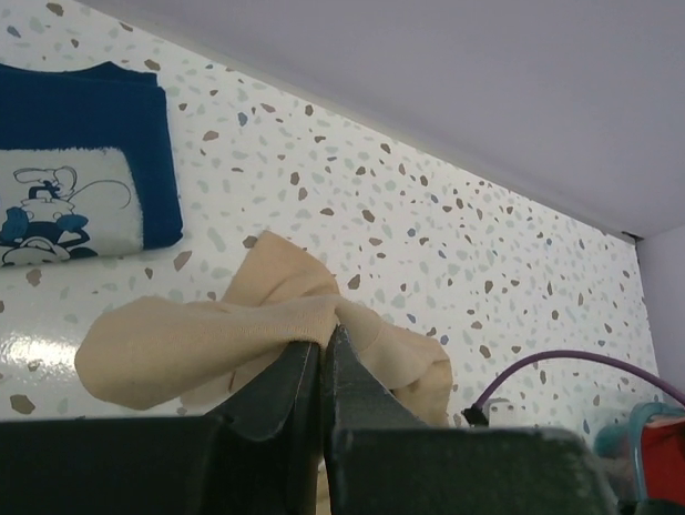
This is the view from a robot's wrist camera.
Question: Compare the spot at pixel (55, 214) with the spot at pixel (227, 173): which one is closer to the camera? Format: JSON
Answer: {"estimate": "spot at pixel (55, 214)"}

Question: What's the camera depth reading for the spot at pixel (642, 454) in centimetres? Format: JSON
Answer: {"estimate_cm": 59.6}

Question: The spot at pixel (294, 369) is how far from the camera in centimetres? Format: JSON
Answer: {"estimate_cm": 9.9}

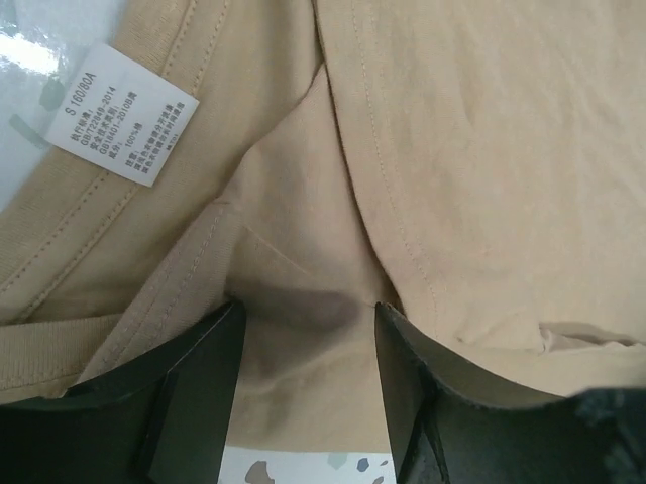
Question: Compare the spot at pixel (552, 276) with the spot at pixel (128, 111): which one is closer to the camera? Format: JSON
Answer: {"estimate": "spot at pixel (128, 111)"}

Question: What's the camera depth reading for the spot at pixel (392, 378) in centimetres? Format: JSON
Answer: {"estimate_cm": 11.1}

Question: The spot at pixel (214, 348) is how far from the camera in centimetres? Format: JSON
Answer: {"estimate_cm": 10.8}

